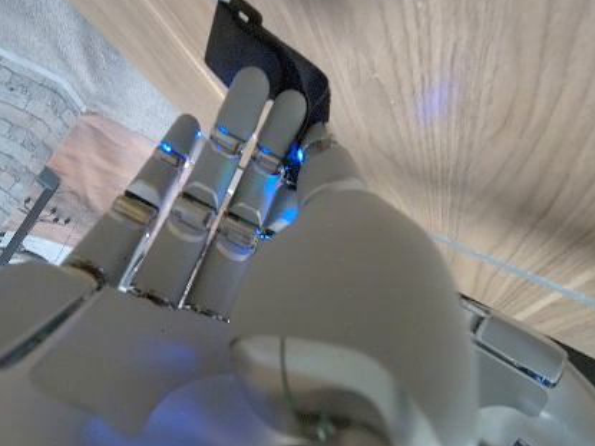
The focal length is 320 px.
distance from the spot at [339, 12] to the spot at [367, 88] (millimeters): 53
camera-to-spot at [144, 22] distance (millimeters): 288
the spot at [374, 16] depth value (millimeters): 162
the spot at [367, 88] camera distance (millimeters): 212
